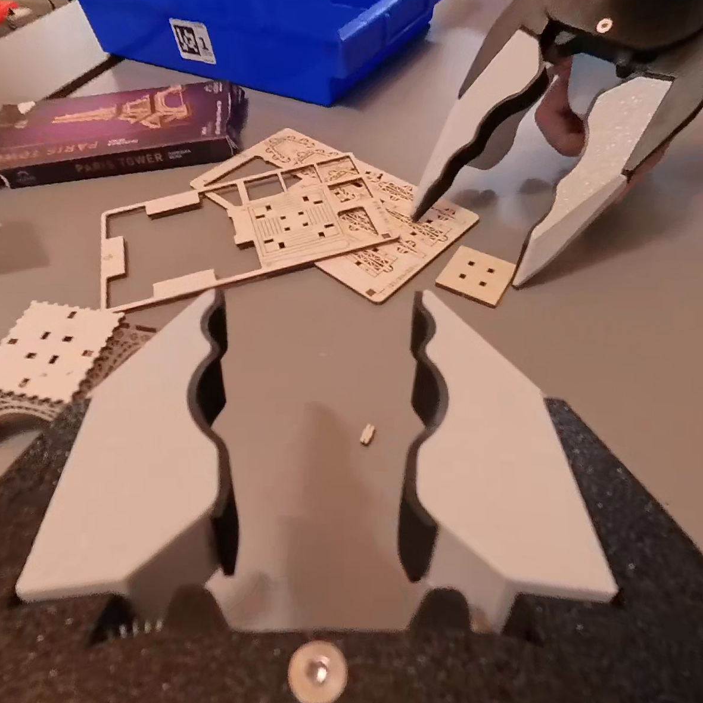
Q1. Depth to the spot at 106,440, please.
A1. The depth is 81 millimeters.

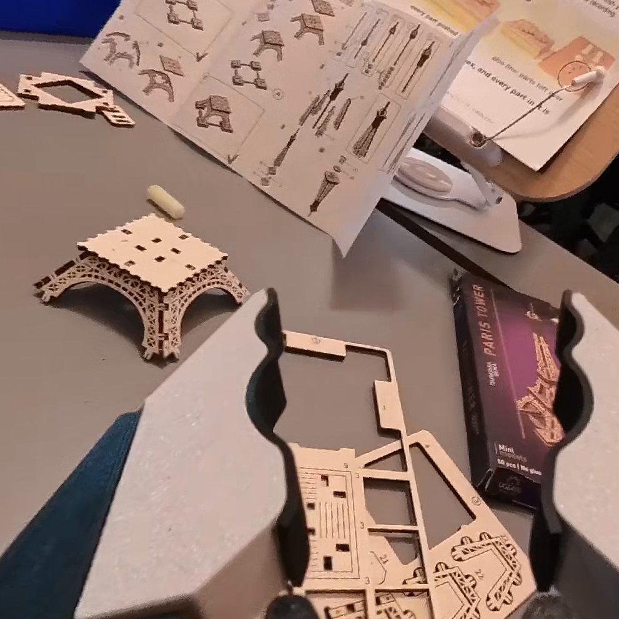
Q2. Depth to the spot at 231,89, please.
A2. The depth is 423 millimeters.

